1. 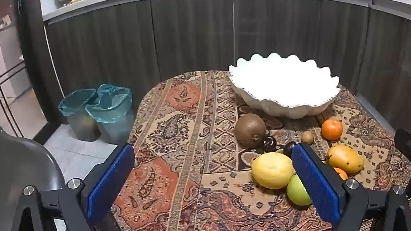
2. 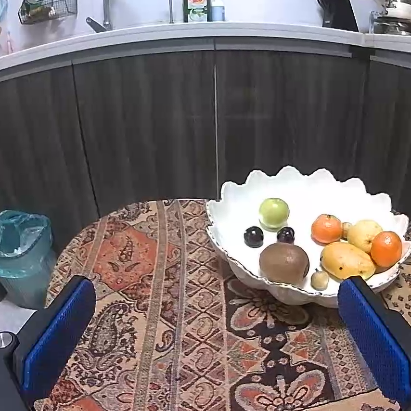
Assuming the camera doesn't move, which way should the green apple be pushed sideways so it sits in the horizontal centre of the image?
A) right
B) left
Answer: B
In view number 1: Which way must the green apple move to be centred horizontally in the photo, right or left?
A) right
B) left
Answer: B
